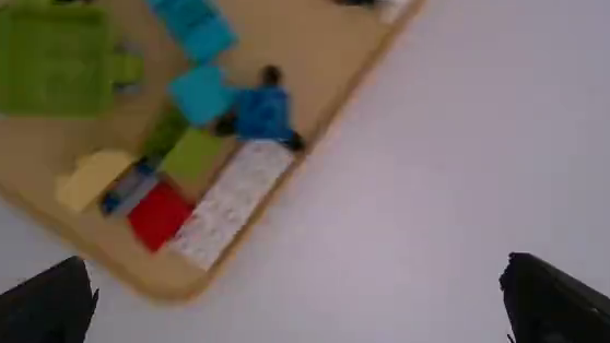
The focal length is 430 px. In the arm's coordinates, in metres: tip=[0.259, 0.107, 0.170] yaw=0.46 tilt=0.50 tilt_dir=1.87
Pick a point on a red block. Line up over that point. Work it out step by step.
Red block: at (160, 214)
Going straight down, the gripper lands at: (273, 186)
Gap right in the image: about -0.072 m
Gap up in the image: about -0.015 m
Image right, in the arm's axes = (cos(yaw), sin(yaw)) = (cos(0.46), sin(0.46)) = (0.896, 0.444)
Image up, in the arm's axes = (-sin(yaw), cos(yaw)) = (-0.444, 0.896)
Move = gap right * image right + gap up * image up = -0.072 * (0.896, 0.444) + (-0.015) * (-0.444, 0.896) = (-0.058, -0.045) m
Target = tip + move = (0.259, 0.107) + (-0.058, -0.045) = (0.201, 0.062) m
Distance to move = sqrt((-0.058)^2 + (-0.045)^2) = 0.073 m
Lined up before the move (within 0.02 m)? 0.073 >= 0.02, so no
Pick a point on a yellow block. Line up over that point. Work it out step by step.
Yellow block: at (95, 177)
Going straight down, the gripper lands at: (273, 186)
Gap right in the image: about -0.108 m
Gap up in the image: about 0.009 m
Image right, in the arm's axes = (cos(yaw), sin(yaw)) = (cos(0.46), sin(0.46)) = (0.896, 0.444)
Image up, in the arm's axes = (-sin(yaw), cos(yaw)) = (-0.444, 0.896)
Move = gap right * image right + gap up * image up = -0.108 * (0.896, 0.444) + 0.009 * (-0.444, 0.896) = (-0.101, -0.040) m
Target = tip + move = (0.259, 0.107) + (-0.101, -0.040) = (0.158, 0.067) m
Distance to move = sqrt((-0.101)^2 + (-0.040)^2) = 0.109 m
Lined up before the move (within 0.02 m)? 0.109 >= 0.02, so no
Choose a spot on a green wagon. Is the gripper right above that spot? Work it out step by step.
Green wagon: at (51, 67)
Going straight down, the gripper lands at: (273, 186)
Gap right in the image: about -0.130 m
Gap up in the image: about 0.075 m
Image right, in the arm's axes = (cos(yaw), sin(yaw)) = (cos(0.46), sin(0.46)) = (0.896, 0.444)
Image up, in the arm's axes = (-sin(yaw), cos(yaw)) = (-0.444, 0.896)
Move = gap right * image right + gap up * image up = -0.130 * (0.896, 0.444) + 0.075 * (-0.444, 0.896) = (-0.150, 0.009) m
Target = tip + move = (0.259, 0.107) + (-0.150, 0.009) = (0.109, 0.116) m
Distance to move = sqrt((-0.150)^2 + 0.009^2) = 0.150 m
Lined up (within 0.02 m)? 0.150 >= 0.02, so no
